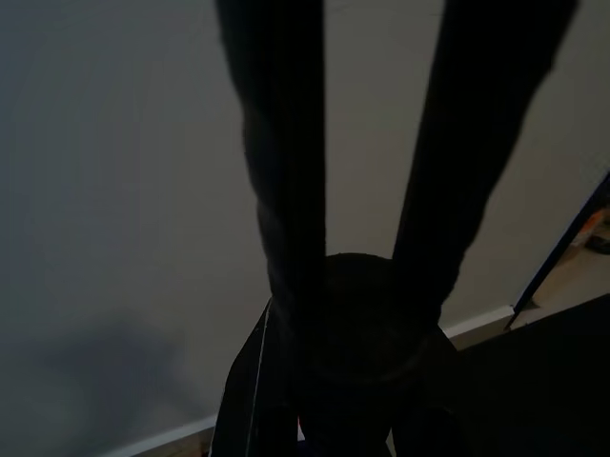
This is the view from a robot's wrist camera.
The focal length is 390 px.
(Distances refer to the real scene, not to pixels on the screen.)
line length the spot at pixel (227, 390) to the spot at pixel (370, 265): 3.6 cm
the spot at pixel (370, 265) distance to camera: 7.0 cm
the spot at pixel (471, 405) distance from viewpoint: 6.6 cm
